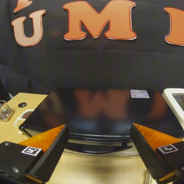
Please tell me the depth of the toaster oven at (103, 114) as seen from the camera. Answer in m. Close to 0.268 m.
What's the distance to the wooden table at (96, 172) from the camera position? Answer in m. Around 0.274 m.
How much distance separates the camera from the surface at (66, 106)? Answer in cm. About 30.8 cm.
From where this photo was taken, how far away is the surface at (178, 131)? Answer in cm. I'd say 18.1 cm.
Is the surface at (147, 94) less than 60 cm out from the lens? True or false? True
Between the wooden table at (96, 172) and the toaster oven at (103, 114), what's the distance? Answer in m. My estimate is 0.217 m.
